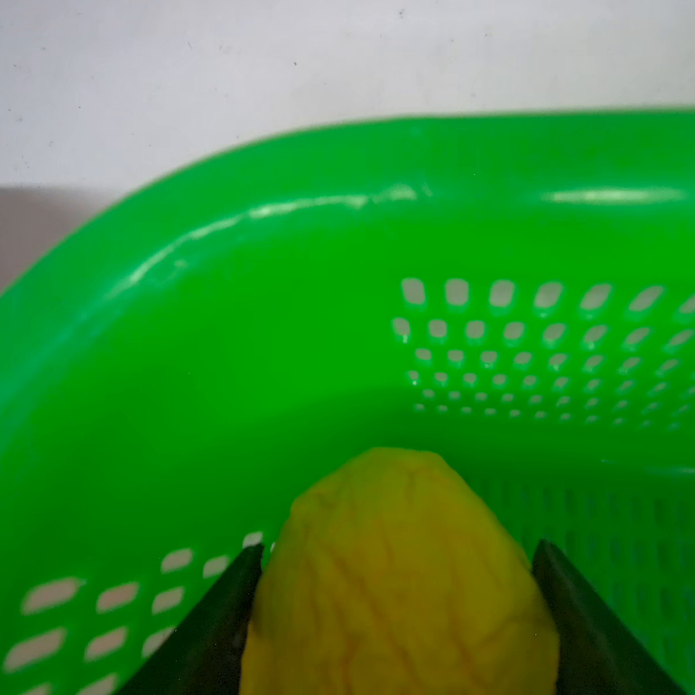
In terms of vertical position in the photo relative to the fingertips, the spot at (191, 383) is further up.
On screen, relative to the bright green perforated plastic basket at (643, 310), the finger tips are lower.
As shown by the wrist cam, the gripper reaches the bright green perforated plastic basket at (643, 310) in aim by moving up.
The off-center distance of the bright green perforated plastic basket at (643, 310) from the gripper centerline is 1.6 inches to the right.
